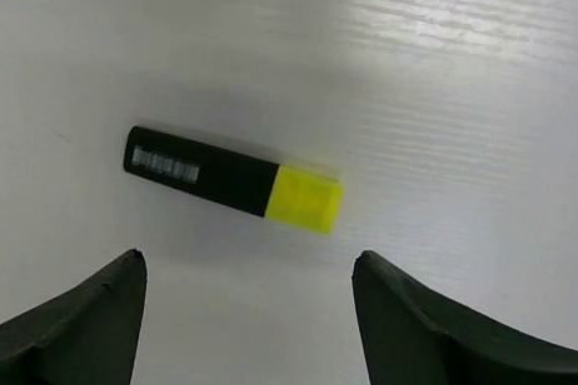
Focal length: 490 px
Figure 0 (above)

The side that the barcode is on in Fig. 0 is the left.
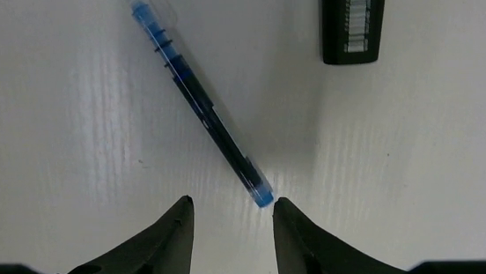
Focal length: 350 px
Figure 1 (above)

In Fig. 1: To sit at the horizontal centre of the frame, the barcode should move left.
